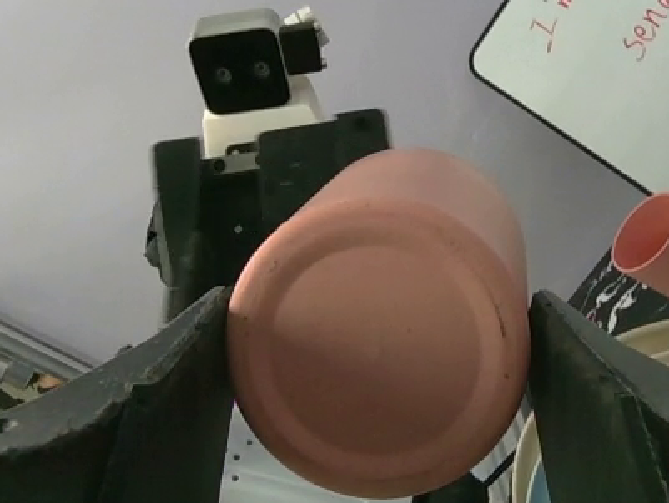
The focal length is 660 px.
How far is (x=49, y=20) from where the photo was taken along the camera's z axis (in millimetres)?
757

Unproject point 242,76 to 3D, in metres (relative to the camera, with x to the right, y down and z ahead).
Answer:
(-0.042, -0.082, 0.306)

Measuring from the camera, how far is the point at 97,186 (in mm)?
829

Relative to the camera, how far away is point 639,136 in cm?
63.7

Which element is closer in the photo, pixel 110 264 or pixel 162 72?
pixel 162 72

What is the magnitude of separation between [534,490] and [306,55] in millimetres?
250

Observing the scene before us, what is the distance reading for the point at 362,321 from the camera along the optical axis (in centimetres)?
12.5

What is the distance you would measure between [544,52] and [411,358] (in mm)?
636

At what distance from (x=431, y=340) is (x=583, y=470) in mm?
35

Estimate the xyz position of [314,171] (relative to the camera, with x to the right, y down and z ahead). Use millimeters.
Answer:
(-8, -36, 291)

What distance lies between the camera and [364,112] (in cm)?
28.9

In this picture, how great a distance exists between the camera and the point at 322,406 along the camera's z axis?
130mm

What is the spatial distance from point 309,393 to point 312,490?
18.28 inches

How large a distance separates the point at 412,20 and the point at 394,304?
653 mm

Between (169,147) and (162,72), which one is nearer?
(169,147)

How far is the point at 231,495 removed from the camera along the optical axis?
57.7 centimetres

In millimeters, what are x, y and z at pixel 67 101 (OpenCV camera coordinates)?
(-314, -178, 791)

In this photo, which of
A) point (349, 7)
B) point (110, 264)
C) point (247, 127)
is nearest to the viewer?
point (247, 127)

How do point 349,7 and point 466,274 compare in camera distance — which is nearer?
point 466,274

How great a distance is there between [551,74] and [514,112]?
0.246 ft

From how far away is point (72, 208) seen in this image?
33.19 inches

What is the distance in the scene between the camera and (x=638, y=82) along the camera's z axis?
2.079 ft

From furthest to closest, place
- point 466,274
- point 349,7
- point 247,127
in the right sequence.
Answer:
point 349,7
point 247,127
point 466,274
